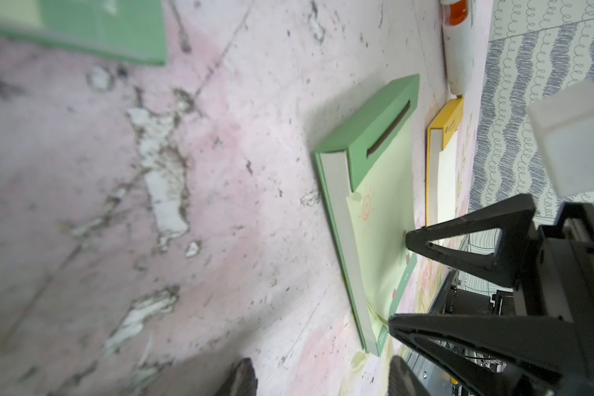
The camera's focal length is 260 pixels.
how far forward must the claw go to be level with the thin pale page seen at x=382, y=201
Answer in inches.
2.8 inches
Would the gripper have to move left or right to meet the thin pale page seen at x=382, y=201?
right
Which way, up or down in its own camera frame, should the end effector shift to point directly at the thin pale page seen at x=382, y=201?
up
